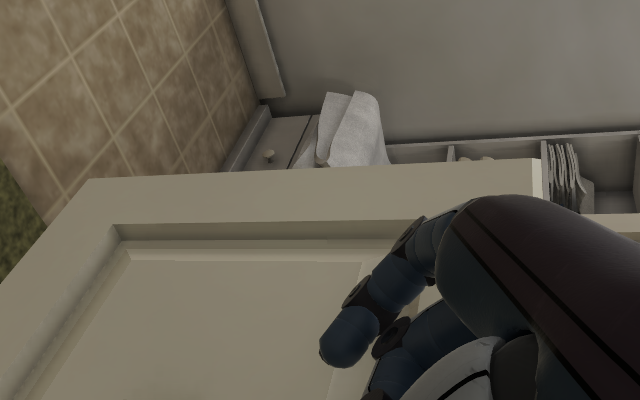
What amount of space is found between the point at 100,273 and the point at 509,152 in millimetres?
1342

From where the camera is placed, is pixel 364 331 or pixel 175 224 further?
pixel 175 224

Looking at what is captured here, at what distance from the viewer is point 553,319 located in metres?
0.07

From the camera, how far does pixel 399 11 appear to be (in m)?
1.38

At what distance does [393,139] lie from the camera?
1.61 m

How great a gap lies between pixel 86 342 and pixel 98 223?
0.08 metres

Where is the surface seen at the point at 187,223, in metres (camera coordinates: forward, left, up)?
(0.302, 0.065, -0.012)

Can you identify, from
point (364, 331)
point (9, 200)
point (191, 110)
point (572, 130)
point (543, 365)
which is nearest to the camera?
point (543, 365)

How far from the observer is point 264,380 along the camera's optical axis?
0.22 metres

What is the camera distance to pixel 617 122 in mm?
1429

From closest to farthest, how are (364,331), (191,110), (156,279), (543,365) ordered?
1. (543,365)
2. (364,331)
3. (156,279)
4. (191,110)

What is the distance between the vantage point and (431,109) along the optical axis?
5.007 feet

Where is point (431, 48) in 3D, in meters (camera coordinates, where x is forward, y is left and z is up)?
(1.422, -0.259, 0.352)

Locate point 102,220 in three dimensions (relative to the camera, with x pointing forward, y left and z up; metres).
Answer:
(0.322, 0.115, -0.011)

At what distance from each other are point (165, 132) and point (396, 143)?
0.65 meters

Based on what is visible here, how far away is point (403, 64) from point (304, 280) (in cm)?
128.2

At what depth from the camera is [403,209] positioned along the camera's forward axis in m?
0.27

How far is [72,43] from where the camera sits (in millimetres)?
973

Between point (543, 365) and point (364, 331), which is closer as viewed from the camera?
point (543, 365)

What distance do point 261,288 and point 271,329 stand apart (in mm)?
24

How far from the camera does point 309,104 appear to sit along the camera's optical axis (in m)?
1.60

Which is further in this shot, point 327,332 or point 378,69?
point 378,69

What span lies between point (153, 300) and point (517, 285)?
20.7 cm
